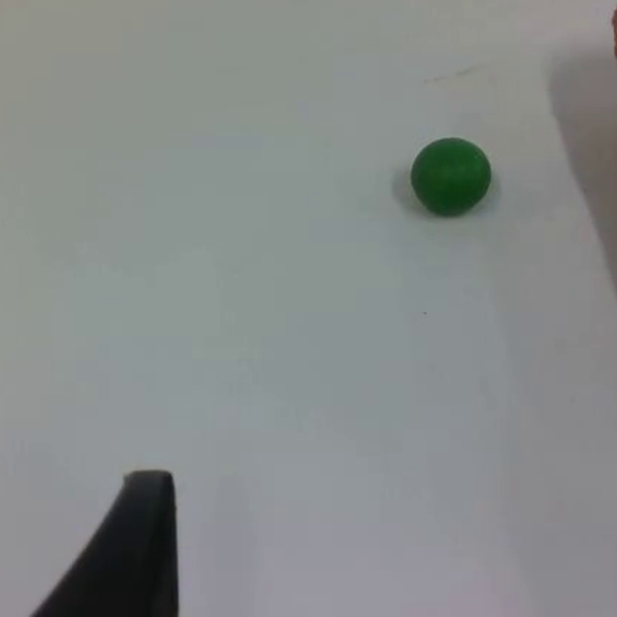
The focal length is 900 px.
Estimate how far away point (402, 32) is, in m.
0.645
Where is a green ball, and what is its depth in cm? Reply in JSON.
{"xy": [450, 173], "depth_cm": 50.3}
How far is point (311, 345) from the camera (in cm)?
47.4
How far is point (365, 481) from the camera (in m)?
0.422
